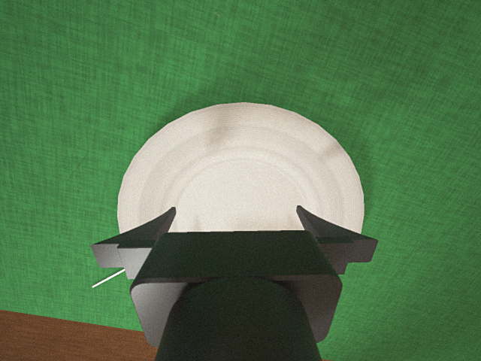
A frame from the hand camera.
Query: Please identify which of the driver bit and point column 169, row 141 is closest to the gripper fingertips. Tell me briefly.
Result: Nearer: point column 169, row 141
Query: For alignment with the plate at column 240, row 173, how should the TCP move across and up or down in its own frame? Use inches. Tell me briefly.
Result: 0.2 inches right and 0.5 inches up, roughly.
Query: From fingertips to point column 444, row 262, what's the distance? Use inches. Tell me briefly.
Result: My estimate: 11.3 inches.
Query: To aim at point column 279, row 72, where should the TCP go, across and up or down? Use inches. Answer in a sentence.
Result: Move 1.5 inches right and 4.0 inches up.
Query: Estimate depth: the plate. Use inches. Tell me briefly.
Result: Roughly 7.2 inches.
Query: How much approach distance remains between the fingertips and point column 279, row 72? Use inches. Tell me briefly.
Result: About 2.1 inches, forward only.
